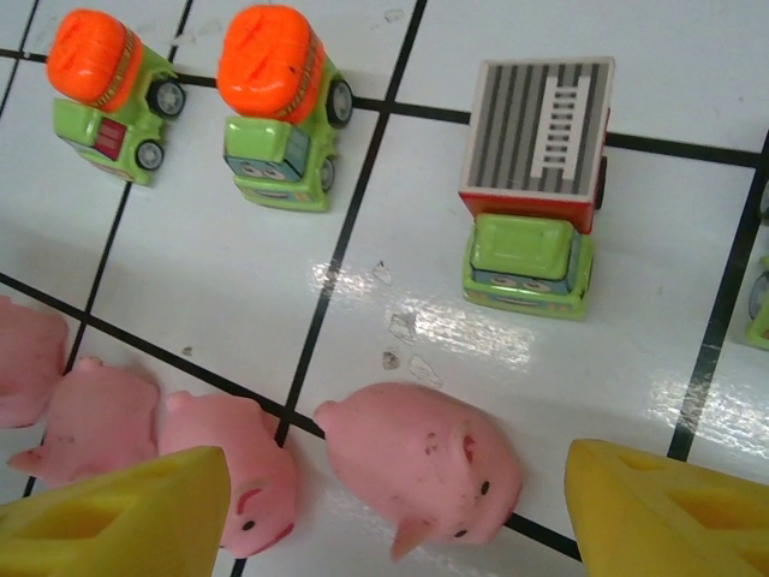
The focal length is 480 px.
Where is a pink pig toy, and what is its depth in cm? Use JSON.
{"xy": [417, 453], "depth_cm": 10.8}
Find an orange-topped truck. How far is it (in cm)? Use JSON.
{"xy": [290, 96], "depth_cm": 12.3}
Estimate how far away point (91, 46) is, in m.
0.15
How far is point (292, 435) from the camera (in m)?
0.14
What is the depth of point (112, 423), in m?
0.15
